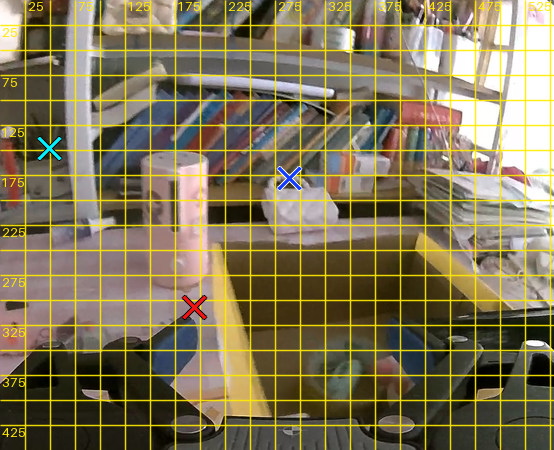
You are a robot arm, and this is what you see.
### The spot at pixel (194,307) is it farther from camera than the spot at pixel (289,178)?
No.

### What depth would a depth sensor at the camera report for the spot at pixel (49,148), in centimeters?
64.1

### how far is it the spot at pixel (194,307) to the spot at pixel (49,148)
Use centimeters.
53.0

